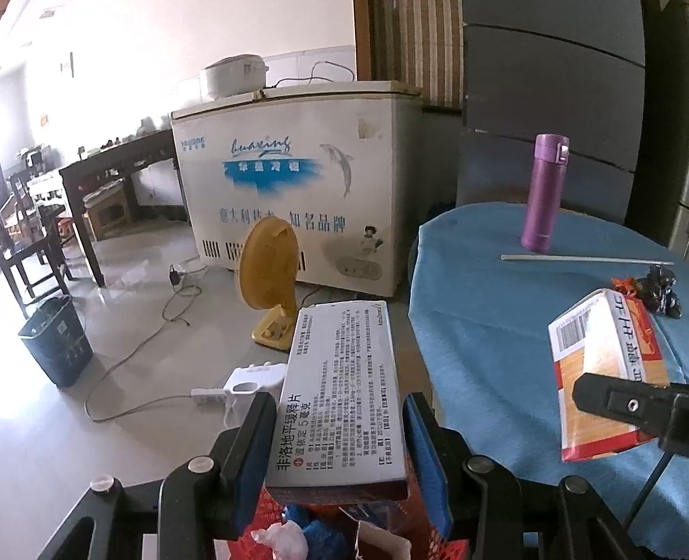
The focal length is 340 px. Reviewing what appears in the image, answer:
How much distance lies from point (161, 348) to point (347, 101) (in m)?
1.188

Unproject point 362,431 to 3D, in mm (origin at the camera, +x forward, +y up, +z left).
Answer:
(99, -47, -6)

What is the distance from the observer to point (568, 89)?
691 millimetres

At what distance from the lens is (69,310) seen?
3.392 feet

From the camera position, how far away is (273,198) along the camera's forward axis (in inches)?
53.10

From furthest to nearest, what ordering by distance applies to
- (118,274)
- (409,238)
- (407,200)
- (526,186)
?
(118,274) → (409,238) → (407,200) → (526,186)

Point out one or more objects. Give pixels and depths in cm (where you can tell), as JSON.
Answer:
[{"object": "blue table", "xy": [491, 333], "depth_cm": 37.0}, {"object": "grey box", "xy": [343, 399], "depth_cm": 11.2}, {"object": "purple bottle", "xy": [545, 192], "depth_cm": 50.7}, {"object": "dark wrapper", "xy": [660, 291]}, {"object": "white stick", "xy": [585, 259], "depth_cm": 53.3}]

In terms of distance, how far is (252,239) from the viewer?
1068 millimetres

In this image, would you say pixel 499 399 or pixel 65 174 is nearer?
pixel 499 399

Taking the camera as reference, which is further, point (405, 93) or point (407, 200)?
point (407, 200)

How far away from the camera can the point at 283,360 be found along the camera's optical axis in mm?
1171

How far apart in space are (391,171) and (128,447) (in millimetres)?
1275

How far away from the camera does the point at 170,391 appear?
1.041 metres

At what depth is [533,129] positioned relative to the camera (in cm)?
80.3

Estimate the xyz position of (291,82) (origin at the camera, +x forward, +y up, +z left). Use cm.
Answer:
(161.9, 109.0, 28.1)

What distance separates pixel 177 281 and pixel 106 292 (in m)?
0.561

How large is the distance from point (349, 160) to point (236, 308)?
80.0 centimetres

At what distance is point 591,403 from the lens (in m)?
0.116
